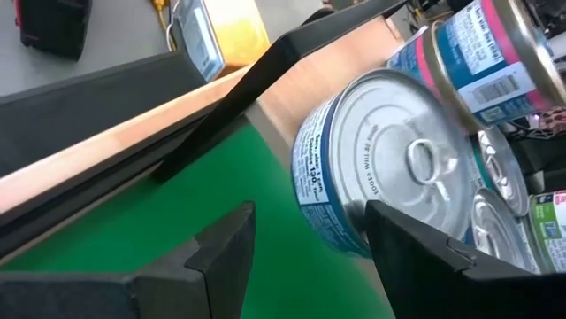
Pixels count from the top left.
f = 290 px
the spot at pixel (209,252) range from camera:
0.07 m.
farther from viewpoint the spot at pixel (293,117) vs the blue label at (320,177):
The spot at pixel (293,117).
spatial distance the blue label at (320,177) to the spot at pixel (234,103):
0.06 m.
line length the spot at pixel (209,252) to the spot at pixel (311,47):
0.09 m.
